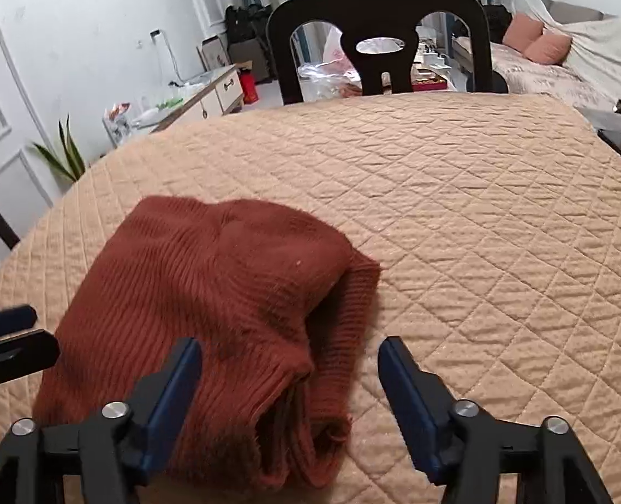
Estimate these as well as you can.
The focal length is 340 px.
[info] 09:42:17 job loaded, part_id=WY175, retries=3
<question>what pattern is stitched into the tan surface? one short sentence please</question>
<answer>it has a diamond-shaped quilted pattern.</answer>
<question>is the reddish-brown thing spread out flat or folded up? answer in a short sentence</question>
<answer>it's loosely folded up in a heap.</answer>
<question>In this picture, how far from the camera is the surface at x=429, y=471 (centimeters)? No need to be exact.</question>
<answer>6 centimetres</answer>
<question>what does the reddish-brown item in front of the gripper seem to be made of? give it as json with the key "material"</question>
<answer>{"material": "knit fabric"}</answer>
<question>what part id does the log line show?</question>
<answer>WY175</answer>
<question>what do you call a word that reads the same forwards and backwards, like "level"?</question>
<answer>a palindrome</answer>
